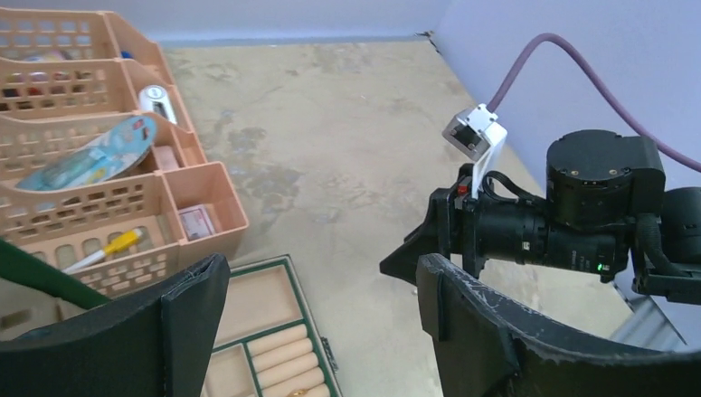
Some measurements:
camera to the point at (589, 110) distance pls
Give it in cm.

72.4 centimetres

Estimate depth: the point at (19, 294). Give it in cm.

23.0 centimetres

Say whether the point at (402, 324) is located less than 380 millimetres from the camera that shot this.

no

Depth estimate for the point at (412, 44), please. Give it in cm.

87.8 centimetres

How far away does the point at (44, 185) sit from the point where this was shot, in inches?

14.7 inches

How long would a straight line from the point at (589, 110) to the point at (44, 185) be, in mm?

837 millimetres

